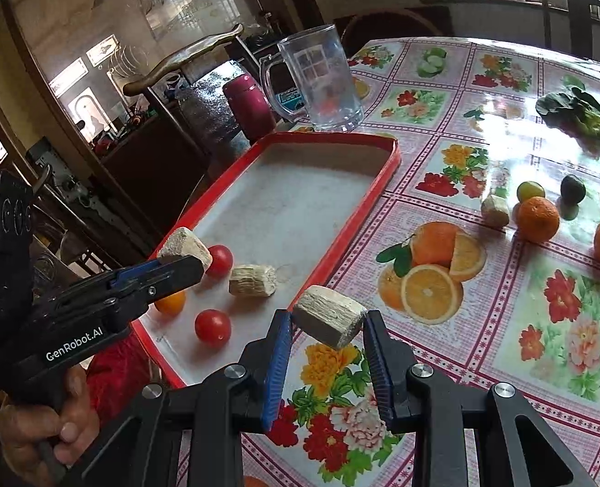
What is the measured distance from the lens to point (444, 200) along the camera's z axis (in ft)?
0.75

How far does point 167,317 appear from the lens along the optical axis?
0.27 m

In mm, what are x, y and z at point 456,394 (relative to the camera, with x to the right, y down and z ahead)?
(42, 42, 61)

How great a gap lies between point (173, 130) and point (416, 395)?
786mm

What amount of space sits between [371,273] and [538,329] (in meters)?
0.13

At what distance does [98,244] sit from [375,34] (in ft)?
5.89

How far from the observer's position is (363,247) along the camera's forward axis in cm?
23.3

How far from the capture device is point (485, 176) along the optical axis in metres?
0.23

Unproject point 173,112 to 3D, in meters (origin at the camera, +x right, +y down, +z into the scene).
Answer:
(-0.360, -0.364, 0.672)

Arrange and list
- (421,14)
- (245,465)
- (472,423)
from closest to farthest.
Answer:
(472,423) < (245,465) < (421,14)

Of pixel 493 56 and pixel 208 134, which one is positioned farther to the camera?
pixel 208 134

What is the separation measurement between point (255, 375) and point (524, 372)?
0.16m

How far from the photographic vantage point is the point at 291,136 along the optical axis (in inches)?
14.07

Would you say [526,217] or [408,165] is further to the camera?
[408,165]

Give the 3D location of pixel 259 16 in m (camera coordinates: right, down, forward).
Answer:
(-0.268, -1.295, 1.217)

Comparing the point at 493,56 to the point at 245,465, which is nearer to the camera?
the point at 245,465

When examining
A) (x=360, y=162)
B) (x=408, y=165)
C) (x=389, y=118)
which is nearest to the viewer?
(x=408, y=165)

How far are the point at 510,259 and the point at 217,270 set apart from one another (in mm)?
252

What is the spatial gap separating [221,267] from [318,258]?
0.09 m

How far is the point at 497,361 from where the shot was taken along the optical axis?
132 millimetres

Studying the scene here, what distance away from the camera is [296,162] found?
1.151ft

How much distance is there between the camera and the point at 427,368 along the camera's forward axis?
0.07 m

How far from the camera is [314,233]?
10.31 inches
